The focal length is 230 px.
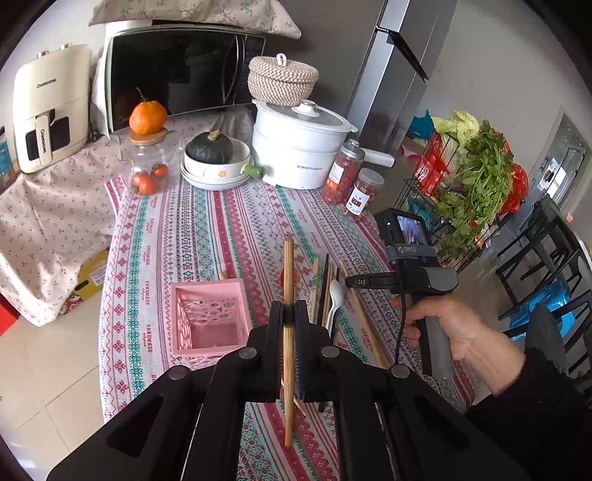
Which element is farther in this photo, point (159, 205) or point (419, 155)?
point (419, 155)

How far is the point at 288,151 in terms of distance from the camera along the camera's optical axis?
0.461 metres

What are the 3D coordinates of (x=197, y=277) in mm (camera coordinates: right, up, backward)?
(-144, -44, -335)

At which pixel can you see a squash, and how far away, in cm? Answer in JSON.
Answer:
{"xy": [209, 148], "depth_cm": 42.1}

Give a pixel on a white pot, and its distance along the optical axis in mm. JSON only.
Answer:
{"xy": [296, 148], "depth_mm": 455}

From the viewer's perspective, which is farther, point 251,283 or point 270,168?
point 270,168

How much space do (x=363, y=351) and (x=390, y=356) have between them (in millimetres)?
51

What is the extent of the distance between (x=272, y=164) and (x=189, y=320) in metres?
0.382

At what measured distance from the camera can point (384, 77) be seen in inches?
20.16

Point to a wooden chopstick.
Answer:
(289, 274)

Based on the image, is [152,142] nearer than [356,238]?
Yes

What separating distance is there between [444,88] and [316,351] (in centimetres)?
334.6

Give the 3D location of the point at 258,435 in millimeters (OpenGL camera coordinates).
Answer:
(-37, -224, -204)

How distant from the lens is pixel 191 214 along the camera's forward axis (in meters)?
0.420

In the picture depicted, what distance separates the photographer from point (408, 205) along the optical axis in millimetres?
665

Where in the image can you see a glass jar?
(150, 167)

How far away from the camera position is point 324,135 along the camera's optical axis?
43.3 cm

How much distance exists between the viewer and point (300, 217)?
0.492 meters

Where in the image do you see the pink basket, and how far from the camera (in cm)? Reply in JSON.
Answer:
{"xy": [207, 318], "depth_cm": 27.6}

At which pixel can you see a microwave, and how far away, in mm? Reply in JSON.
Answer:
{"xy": [178, 74], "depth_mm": 390}

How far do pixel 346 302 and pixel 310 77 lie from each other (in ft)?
1.597

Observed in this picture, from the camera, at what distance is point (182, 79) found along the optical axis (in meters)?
0.413

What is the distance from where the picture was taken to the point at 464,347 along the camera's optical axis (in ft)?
0.610
